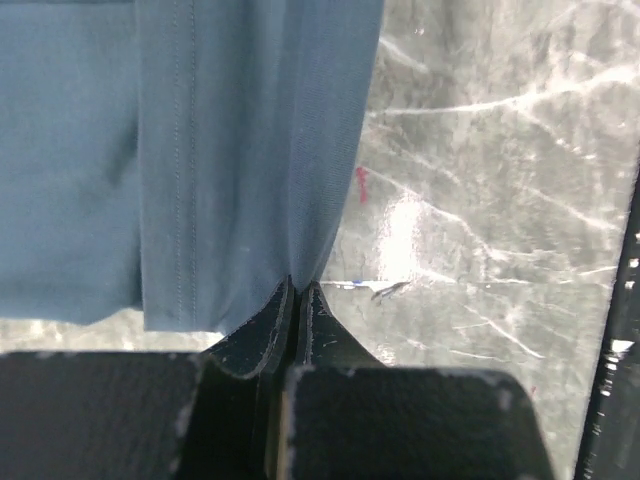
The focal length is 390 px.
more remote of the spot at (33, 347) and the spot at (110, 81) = the spot at (33, 347)
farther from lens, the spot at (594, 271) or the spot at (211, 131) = the spot at (594, 271)
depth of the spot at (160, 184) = 6.5 in
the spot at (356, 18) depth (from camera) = 4.8 in
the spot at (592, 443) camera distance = 8.5 in
